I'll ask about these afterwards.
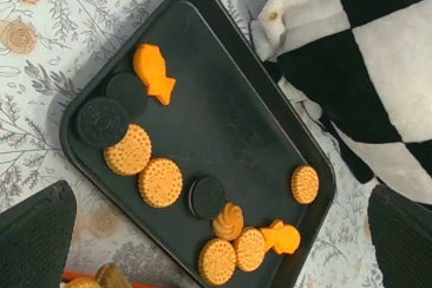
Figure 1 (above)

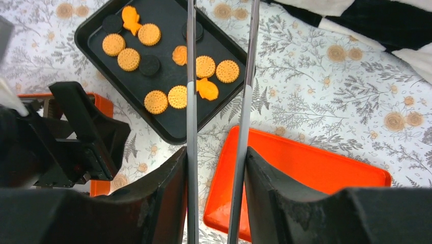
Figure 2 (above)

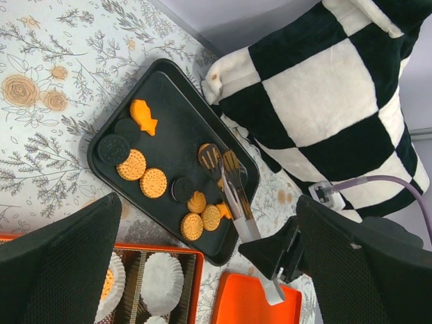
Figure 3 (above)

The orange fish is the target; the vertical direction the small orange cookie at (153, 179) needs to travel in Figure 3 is up.
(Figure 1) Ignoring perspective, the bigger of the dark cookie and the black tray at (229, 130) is the black tray.
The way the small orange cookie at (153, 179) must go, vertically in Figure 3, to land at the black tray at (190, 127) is up.
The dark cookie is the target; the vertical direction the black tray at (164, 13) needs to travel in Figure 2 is down.
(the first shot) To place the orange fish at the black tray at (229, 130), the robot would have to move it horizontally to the right in the image.
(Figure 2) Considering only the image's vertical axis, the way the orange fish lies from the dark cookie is up.
